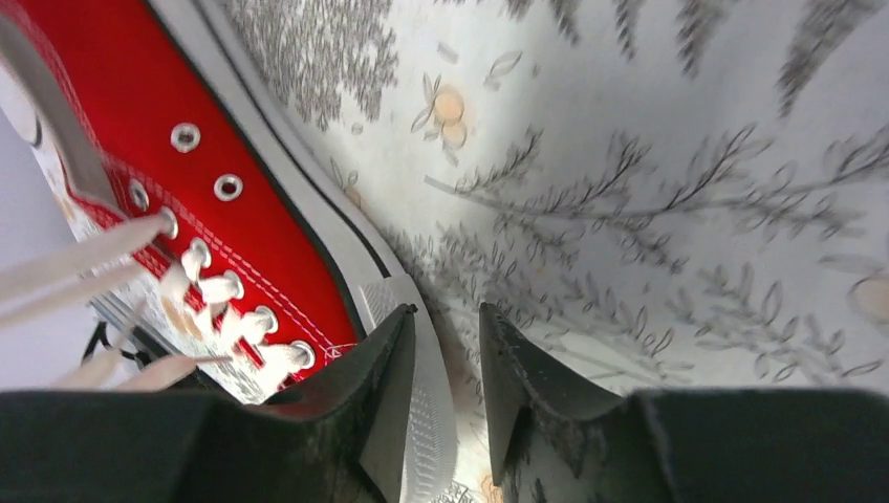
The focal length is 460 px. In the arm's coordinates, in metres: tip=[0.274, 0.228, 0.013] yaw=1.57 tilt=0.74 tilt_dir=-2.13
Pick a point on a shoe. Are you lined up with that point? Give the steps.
Shoe: pixel (201, 189)
Where the gripper would land if lowered straight down: (465, 297)
Gap right in the picture ≈ -0.072 m
Gap up in the picture ≈ 0.037 m
Picture right, in the arm's axes = (cos(yaw), sin(yaw)) = (cos(1.57), sin(1.57)) = (0.001, 1.000)
Picture up, in the arm's axes = (-sin(yaw), cos(yaw)) = (-1.000, 0.001)
Move = gap right × picture right + gap up × picture up = -0.072 × (0.001, 1.000) + 0.037 × (-1.000, 0.001) = (-0.037, -0.072) m
New position = tip + move = (0.274, 0.228) + (-0.037, -0.072) = (0.237, 0.156) m
Length of the move = √((-0.037)² + (-0.072)²) = 0.081 m
Lined up (within 0.02 m)? 0.081 ≥ 0.02, so no
